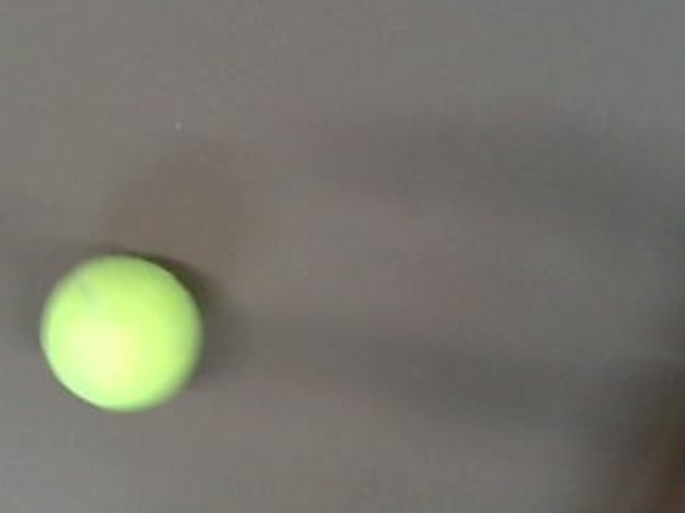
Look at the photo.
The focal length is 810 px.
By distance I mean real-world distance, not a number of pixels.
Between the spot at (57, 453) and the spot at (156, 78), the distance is 20.5 centimetres.
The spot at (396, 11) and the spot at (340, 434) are 20.3 centimetres apart.
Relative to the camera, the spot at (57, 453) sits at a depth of 40.8 centimetres.
